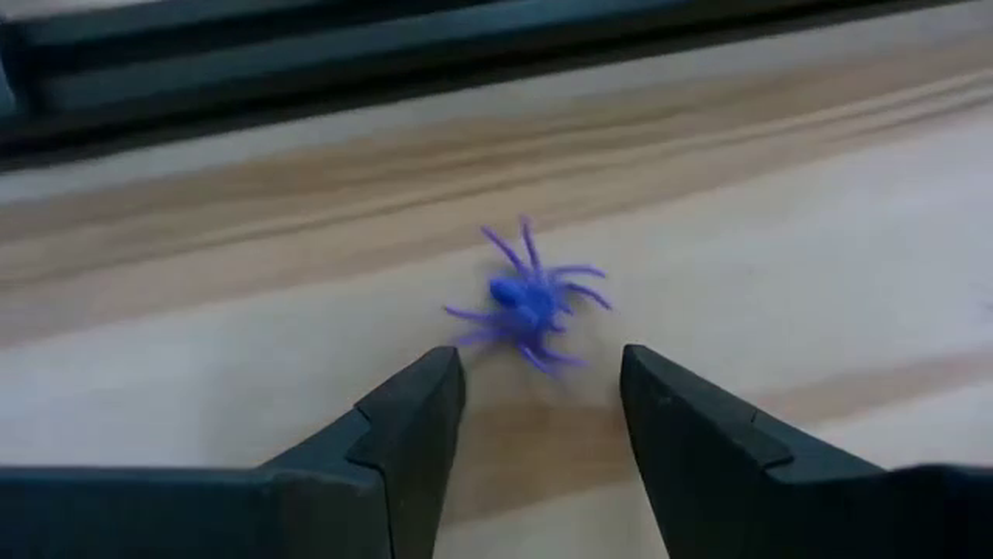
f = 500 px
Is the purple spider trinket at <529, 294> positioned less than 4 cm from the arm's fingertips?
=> yep
